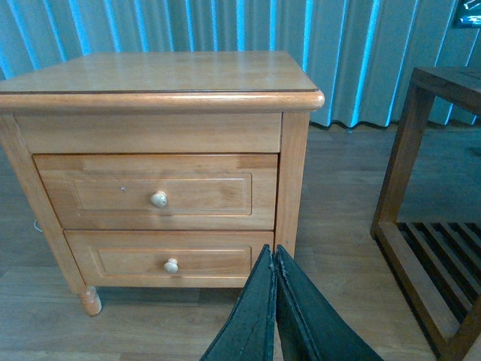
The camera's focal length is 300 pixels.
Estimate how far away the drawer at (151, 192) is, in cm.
48.3
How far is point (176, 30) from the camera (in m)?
1.389
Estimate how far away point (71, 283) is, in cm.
59.7
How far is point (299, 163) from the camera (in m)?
0.447
